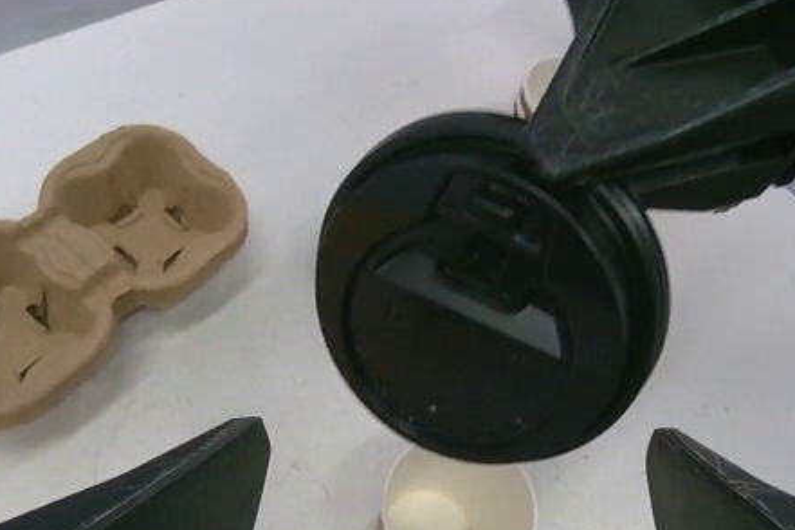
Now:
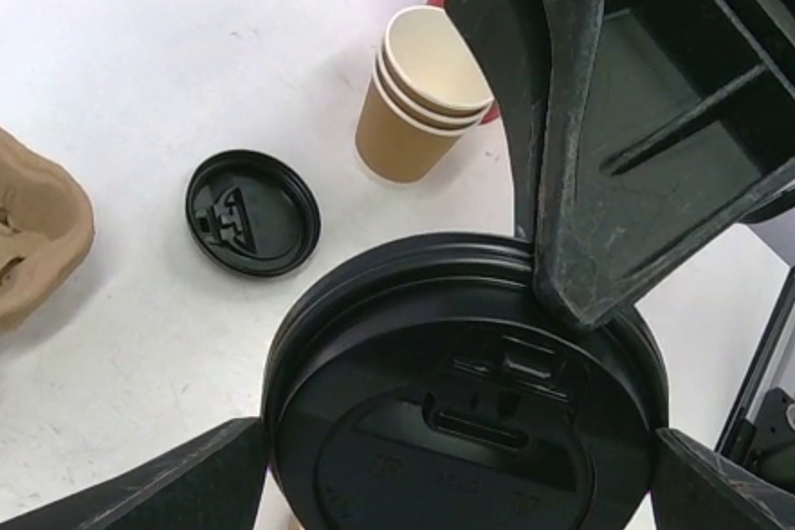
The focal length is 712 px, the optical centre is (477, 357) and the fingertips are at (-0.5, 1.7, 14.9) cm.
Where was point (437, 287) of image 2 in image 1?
[446, 150]
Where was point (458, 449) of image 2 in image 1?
[460, 305]
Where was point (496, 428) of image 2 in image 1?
[492, 287]
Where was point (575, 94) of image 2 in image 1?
[599, 7]
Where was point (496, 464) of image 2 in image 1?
[492, 323]
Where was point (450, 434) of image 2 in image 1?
[454, 290]
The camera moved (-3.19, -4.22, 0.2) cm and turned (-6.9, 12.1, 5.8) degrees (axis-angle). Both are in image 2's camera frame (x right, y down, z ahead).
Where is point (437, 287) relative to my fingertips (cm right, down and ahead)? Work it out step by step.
Same point in image 1: (446, 150)
Lens distortion: small
With the camera's turn undone = (446, 150) rotated by (6.9, -12.1, -5.8) degrees = (259, 56)
Disparity in y = 56 - 287 = -231 px
Pixels from centre = 56 - 357 = -301 px
Depth = (focal length * move down - pixels from centre * move ahead) / disparity = (712 * (-4.22) - (-301) * 0.2) / (-231) = (-3004.64 - (-60.2)) / (-231) = -2944.44 / (-231) = 12.7 cm
Right of the camera = (x - centre x) * depth / focal length = (437 - 477) * 12.7 / 712 = -0.7 cm
Down from the camera = (y - centre y) * depth / focal length = (287 - 357) * 12.7 / 712 = -1.2 cm
From the fingertips = (right, down, depth) - fingertips = (-0.7, -1.2, 12.7) - (-0.5, 1.7, 14.9) = (-0.2, -2.9, -2.2) cm
If I closed now, would that point be between the fingertips? no
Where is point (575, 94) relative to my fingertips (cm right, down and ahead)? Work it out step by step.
Same point in image 1: (599, 7)
Lens distortion: small
With the camera's turn undone = (599, 7) rotated by (6.9, -12.1, -5.8) degrees = (408, -107)
Disparity in y = -107 - 94 = -201 px
Pixels from centre = -107 - 357 = -464 px
Depth = (focal length * move down - pixels from centre * move ahead) / disparity = (712 * (-4.22) - (-464) * 0.2) / (-201) = (-3004.64 - (-92.8)) / (-201) = -2911.84 / (-201) = 14.5 cm
Right of the camera = (x - centre x) * depth / focal length = (575 - 477) * 14.5 / 712 = 2.0 cm
Down from the camera = (y - centre y) * depth / focal length = (94 - 357) * 14.5 / 712 = -5.4 cm
From the fingertips = (right, down, depth) - fingertips = (2.0, -5.4, 14.5) - (-0.5, 1.7, 14.9) = (2.5, -7.1, -0.4) cm
If I closed now, would that point be between the fingertips? no
